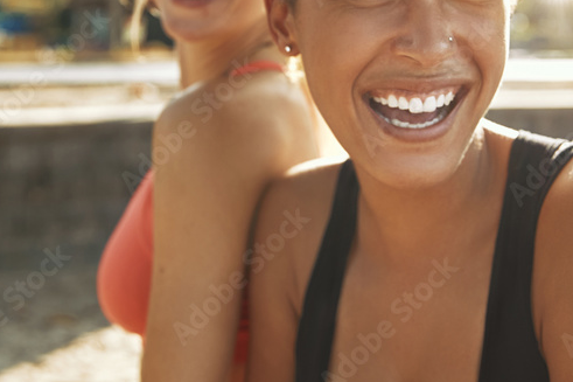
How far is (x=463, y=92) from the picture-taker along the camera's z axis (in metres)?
1.54

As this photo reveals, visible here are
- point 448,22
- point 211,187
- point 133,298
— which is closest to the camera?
point 448,22

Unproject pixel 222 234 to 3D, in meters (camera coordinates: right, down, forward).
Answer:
(-0.13, 0.09, 1.79)

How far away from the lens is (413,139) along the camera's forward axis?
1.53 meters

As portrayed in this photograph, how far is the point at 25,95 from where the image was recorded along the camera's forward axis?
15.5 meters

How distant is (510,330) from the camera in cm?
144

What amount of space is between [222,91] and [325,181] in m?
0.29

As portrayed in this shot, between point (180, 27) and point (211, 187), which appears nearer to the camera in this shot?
point (211, 187)

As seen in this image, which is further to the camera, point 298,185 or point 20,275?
point 20,275

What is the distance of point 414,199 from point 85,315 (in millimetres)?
4070

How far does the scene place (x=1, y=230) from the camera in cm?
618

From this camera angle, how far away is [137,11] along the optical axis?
9.64 ft

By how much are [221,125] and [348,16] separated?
0.41m

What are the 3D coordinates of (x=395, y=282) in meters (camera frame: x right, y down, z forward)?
(0.21, 0.17, 1.69)

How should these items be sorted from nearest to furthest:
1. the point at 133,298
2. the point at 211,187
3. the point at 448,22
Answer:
the point at 448,22
the point at 211,187
the point at 133,298

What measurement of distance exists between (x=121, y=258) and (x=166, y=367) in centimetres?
45

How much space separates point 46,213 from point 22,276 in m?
0.53

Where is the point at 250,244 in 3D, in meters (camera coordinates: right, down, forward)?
(-0.08, 0.11, 1.86)

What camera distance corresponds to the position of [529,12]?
171ft

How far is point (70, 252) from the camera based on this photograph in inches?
254

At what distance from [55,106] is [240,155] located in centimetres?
1170

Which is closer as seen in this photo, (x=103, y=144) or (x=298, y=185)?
(x=298, y=185)

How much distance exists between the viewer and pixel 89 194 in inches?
255
